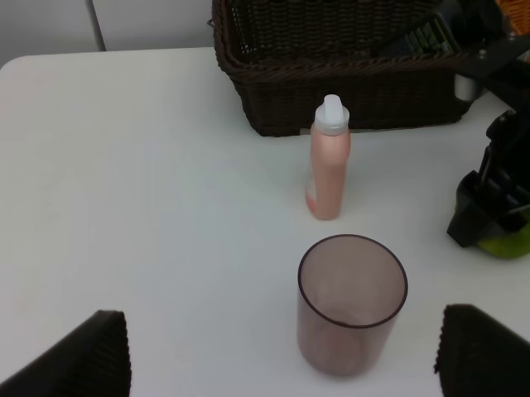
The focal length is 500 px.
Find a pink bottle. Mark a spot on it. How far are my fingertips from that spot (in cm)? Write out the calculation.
Where the fingertips would meet: pixel (283, 323), depth ≈ 12.4 cm
Pink bottle: pixel (330, 165), depth ≈ 41.9 cm
Ahead = object depth - fingertip depth = 41.9 - 12.4 = 29.5 cm
Right of the fingertips ≈ 4.8 cm
Down from the fingertips ≈ -6.0 cm
Straight-line distance = sqrt(ahead^2 + right^2 + down^2) = sqrt(29.5^2 + 4.8^2 + (-6.0)^2) = 30.5 cm
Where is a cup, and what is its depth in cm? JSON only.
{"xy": [352, 302], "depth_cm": 38.6}
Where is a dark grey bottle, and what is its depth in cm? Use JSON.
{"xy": [418, 37], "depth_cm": 50.3}
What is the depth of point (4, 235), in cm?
45.7
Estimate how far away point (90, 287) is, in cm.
42.3
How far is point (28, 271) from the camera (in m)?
0.432
